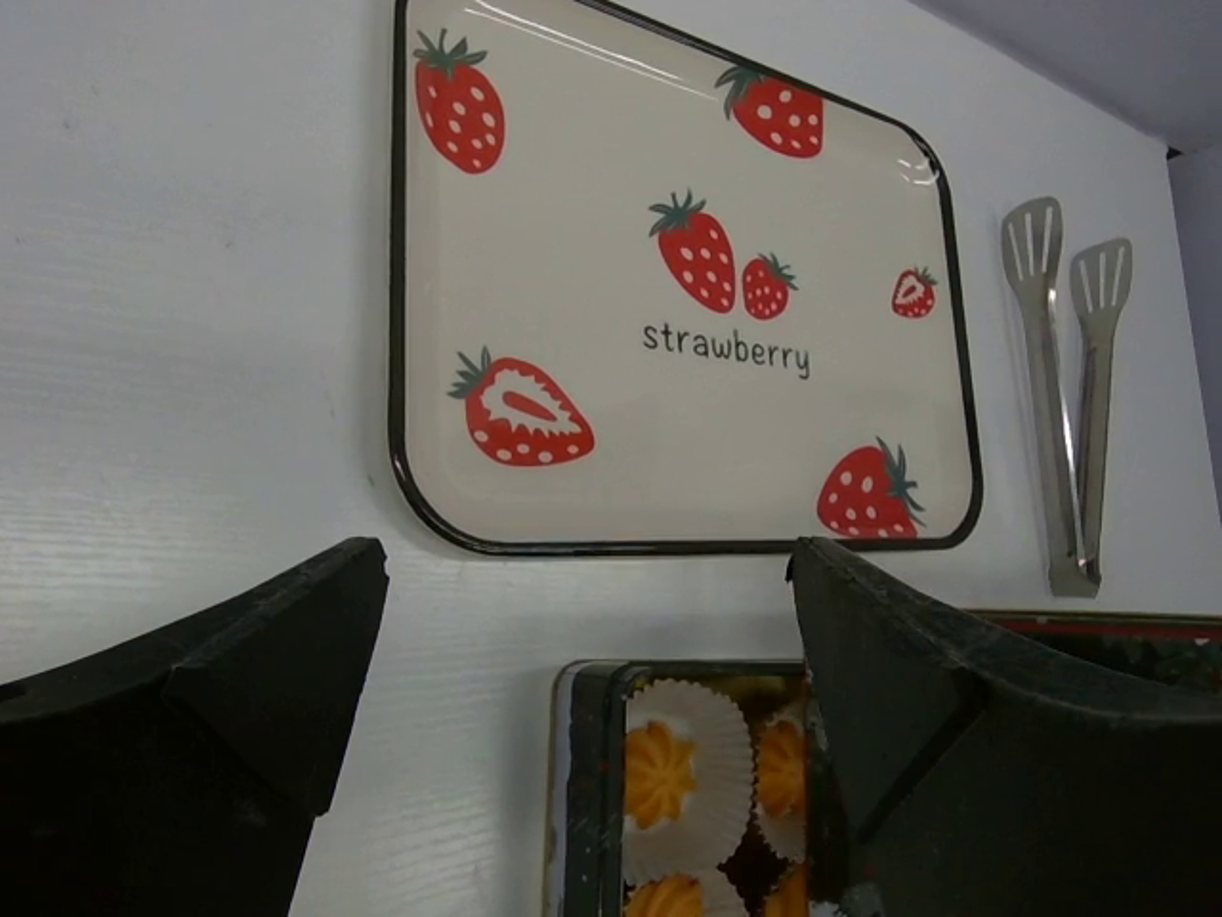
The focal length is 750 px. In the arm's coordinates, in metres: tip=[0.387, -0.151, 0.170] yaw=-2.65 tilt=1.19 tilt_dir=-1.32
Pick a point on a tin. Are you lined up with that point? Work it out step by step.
Tin: pixel (581, 803)
Where the gripper would land if lowered straight down: (395, 596)
Gap right in the image: about 0.066 m
Gap up in the image: about -0.076 m
Image right, in the arm's axes = (cos(yaw), sin(yaw)) = (cos(-2.65), sin(-2.65)) = (-0.882, -0.472)
Image up, in the arm's axes = (-sin(yaw), cos(yaw)) = (0.472, -0.882)
Move = gap right * image right + gap up * image up = 0.066 * (-0.882, -0.472) + (-0.076) * (0.472, -0.882) = (-0.094, 0.036) m
Goal = tip + move = (0.387, -0.151) + (-0.094, 0.036) = (0.293, -0.115) m
Length of the move = sqrt((-0.094)^2 + 0.036^2) = 0.101 m
Lined up (within 0.02 m)? 0.101 >= 0.02, so no
